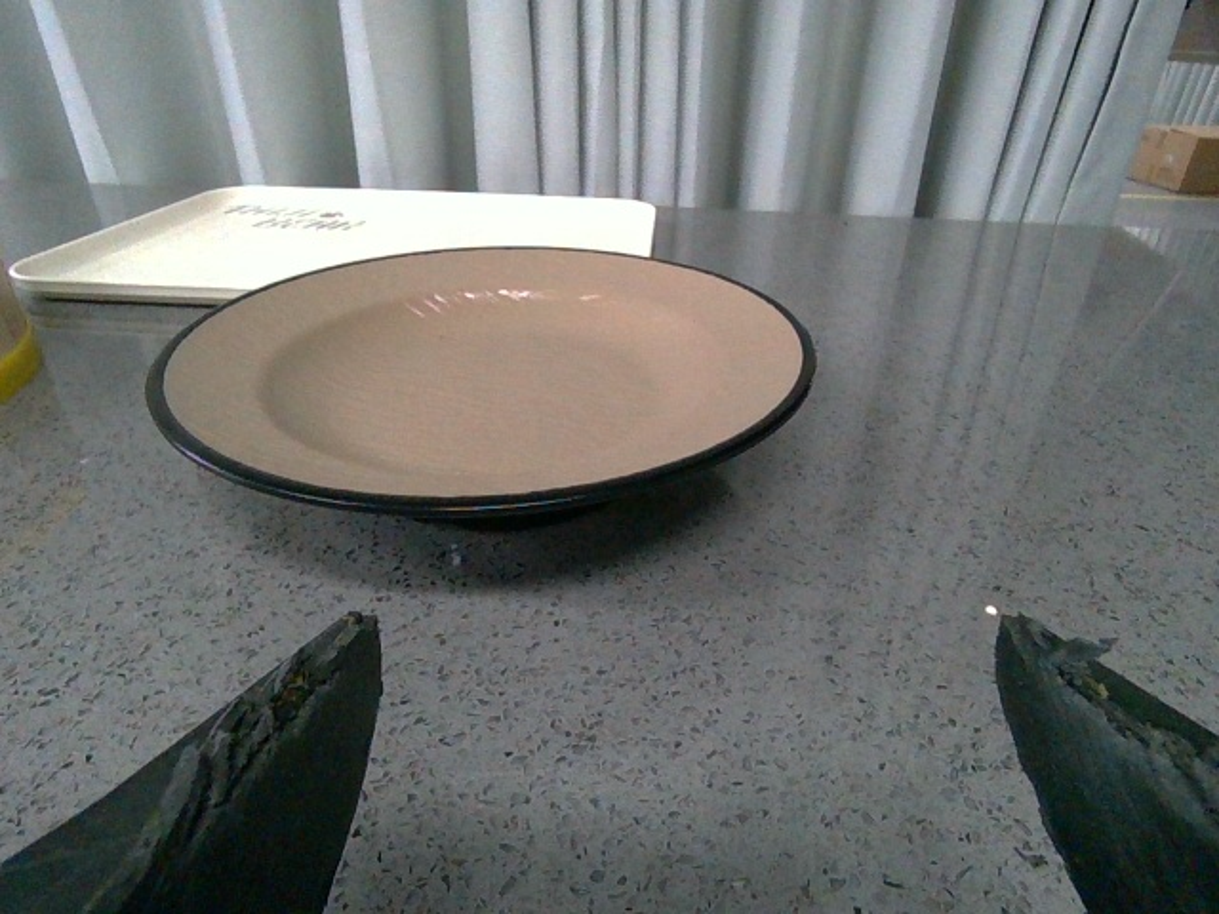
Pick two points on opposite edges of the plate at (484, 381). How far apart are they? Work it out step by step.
Actual span ≈ 20.4 cm
Edges: (149, 402), (813, 365)
Apparent span = √((813 - 149)² + (402 - 365)²) = 665 px
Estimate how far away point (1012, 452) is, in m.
0.31
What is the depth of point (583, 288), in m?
0.35
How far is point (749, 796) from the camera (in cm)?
16.7
